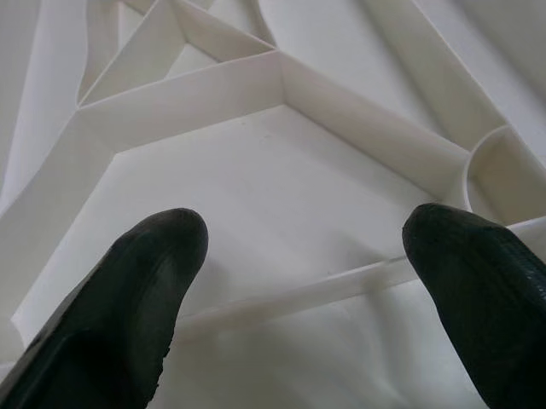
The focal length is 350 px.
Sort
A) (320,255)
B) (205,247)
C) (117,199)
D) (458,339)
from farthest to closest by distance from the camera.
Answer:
(117,199) → (320,255) → (205,247) → (458,339)

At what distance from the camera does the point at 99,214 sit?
16.2 centimetres

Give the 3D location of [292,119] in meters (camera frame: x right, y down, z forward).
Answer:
(0.008, -0.041, 0.170)

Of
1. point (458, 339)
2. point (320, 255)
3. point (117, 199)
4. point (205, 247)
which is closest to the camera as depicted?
point (458, 339)

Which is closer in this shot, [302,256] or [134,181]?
[302,256]

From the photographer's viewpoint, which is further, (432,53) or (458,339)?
(432,53)

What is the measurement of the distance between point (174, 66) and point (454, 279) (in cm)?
18.8

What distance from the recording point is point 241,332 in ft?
0.39

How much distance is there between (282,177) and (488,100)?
86 millimetres

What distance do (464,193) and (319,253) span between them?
0.06 m

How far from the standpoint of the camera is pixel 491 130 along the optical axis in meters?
0.12

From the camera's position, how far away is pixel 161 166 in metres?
0.17

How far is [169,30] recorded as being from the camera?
199mm

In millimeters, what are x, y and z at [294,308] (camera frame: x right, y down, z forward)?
(6, 37, 117)

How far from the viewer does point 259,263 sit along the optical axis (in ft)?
0.43

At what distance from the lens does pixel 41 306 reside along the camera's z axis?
13.9cm

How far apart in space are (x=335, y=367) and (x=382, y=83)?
0.446 feet

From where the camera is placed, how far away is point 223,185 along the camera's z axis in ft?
0.52

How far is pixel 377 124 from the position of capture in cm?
13.8

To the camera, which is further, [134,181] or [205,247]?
[134,181]

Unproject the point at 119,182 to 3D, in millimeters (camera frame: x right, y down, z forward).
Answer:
(-79, -10, 171)

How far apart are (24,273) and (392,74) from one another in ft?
0.63

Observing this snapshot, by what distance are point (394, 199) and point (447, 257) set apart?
0.06 meters
